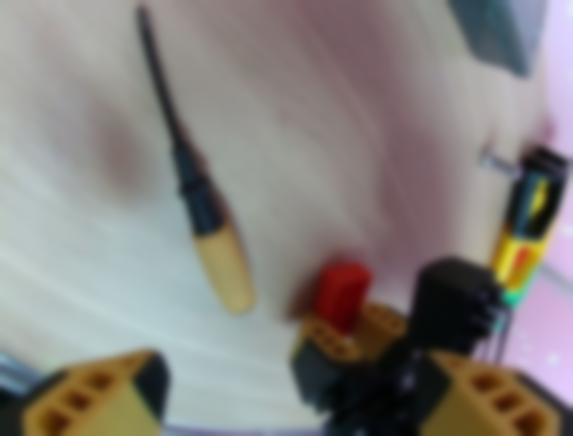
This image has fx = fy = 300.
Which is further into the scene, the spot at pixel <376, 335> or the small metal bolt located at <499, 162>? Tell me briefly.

Farther: the small metal bolt located at <499, 162>

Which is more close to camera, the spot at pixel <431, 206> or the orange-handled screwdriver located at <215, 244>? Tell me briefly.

Closer: the orange-handled screwdriver located at <215, 244>

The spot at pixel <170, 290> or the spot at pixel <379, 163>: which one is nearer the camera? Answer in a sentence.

The nearer one is the spot at pixel <170, 290>.

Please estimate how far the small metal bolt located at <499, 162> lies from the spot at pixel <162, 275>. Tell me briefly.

Straight line: 0.314 meters.

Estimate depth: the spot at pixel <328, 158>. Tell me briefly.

About 0.169 meters.

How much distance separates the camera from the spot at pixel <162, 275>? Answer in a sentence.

That's 0.150 meters.

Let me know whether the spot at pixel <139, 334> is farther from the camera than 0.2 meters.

no

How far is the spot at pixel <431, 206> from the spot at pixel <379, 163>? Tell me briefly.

Roughly 0.092 meters in a straight line.

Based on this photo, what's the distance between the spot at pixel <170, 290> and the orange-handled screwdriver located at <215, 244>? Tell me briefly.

Somewhere around 0.047 meters.

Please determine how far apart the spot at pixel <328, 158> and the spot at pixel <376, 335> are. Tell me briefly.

Just about 0.133 meters.

